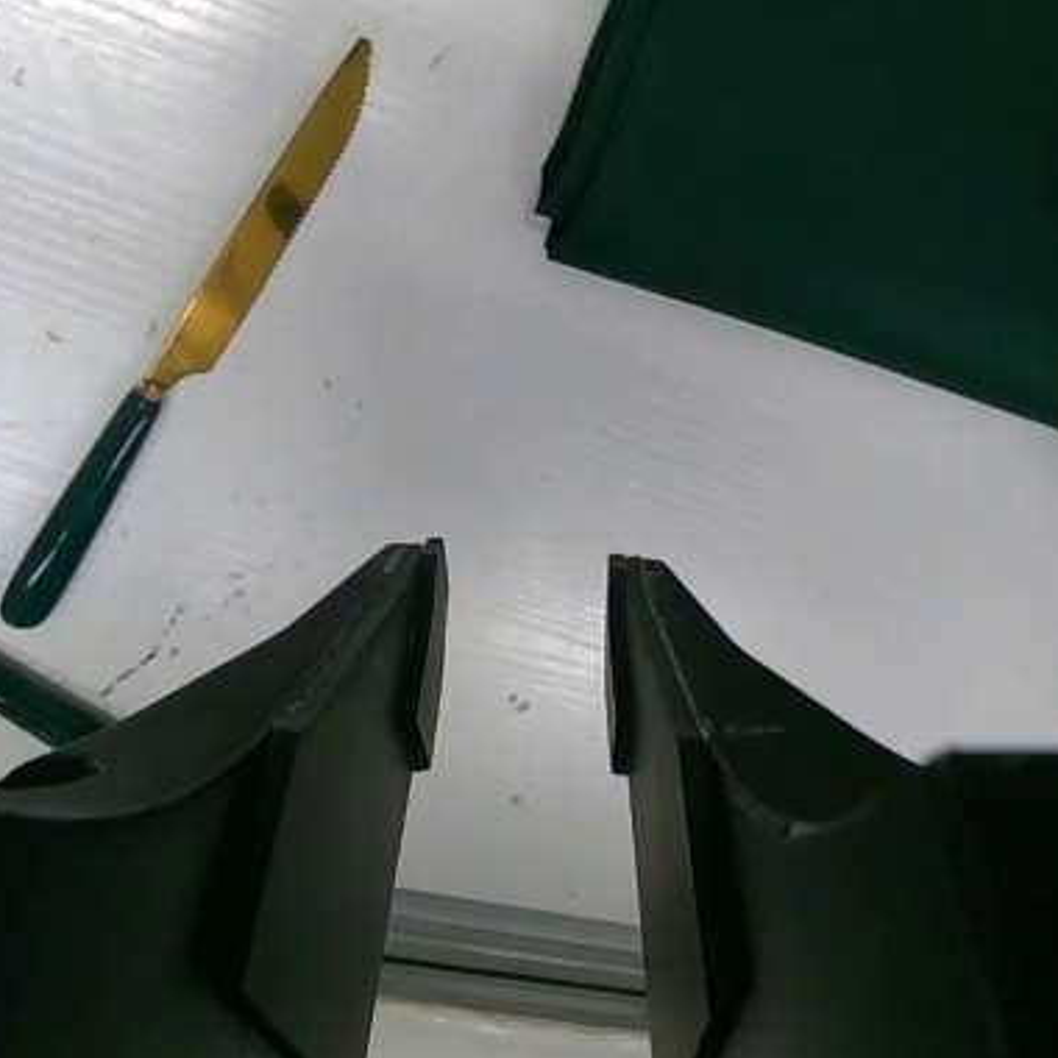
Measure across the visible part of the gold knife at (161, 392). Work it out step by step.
Real size ≈ 19.0 cm
Edge pixels: (12, 625), (369, 71)
Size in pixels = sqrt((369 - 12)^2 + (625 - 71)^2) = 659 px
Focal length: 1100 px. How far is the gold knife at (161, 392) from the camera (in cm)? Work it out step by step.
Distance = focal length * real size / size in pixels = 1100 * 19.0 / 659 = 31.7 cm
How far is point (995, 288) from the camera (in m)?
0.352
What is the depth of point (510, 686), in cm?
37.6
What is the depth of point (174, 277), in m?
0.305
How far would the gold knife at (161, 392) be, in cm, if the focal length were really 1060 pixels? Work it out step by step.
Distance = focal length * real size / size in pixels = 1060 * 19.0 / 659 = 30.6 cm
